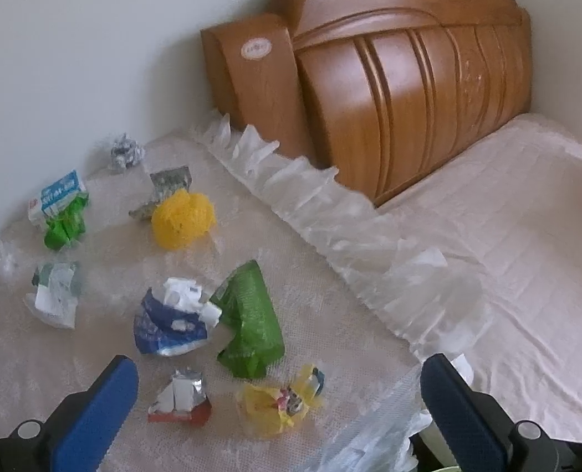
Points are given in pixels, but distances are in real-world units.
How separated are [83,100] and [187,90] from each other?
203 millimetres

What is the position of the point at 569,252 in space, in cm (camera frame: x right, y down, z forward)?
(78.7, 2.7, 72.6)

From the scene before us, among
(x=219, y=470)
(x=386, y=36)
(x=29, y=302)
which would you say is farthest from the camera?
(x=386, y=36)

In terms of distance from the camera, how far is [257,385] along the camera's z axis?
276 millimetres

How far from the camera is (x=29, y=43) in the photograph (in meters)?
0.37

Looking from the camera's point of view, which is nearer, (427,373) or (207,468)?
(427,373)

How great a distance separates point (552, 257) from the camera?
721 mm

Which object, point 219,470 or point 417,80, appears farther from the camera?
point 417,80

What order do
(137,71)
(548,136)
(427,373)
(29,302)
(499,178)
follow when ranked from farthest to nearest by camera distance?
(548,136) > (499,178) > (137,71) > (29,302) > (427,373)

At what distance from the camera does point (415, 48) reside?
2.358 feet

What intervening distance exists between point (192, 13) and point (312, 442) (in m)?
0.68

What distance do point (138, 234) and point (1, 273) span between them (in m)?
0.25

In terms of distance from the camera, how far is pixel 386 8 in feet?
2.09

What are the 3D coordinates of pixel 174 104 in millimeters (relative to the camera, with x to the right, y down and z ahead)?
(-223, -260, 603)

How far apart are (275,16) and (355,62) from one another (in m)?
0.20

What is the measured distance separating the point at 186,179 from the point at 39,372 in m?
0.33

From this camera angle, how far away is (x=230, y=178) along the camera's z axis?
0.49 meters

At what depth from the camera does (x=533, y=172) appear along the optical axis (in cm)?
96.3

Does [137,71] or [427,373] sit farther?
[137,71]

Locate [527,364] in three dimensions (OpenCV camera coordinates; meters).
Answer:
(0.495, 0.252, 0.544)

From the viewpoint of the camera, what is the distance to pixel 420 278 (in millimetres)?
322

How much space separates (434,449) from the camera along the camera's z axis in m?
0.53

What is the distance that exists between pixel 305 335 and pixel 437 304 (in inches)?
5.19
